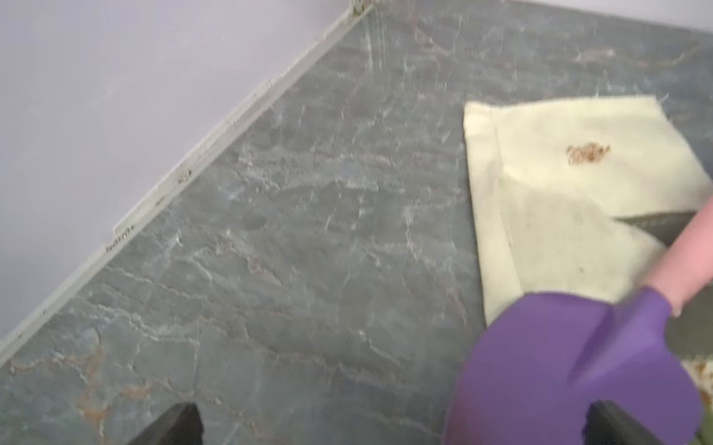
distance from camera to the cream cloth at pixel (565, 196)?
A. 45 centimeters B. 21 centimeters
B.
What depth would a depth sensor at the camera report for the purple trowel at pixel (546, 390)?
A. 28 centimeters B. 7 centimeters C. 56 centimeters D. 14 centimeters
D.
Find the depth of the point at (62, 237).
A. 25 centimeters B. 208 centimeters C. 51 centimeters D. 103 centimeters
A.
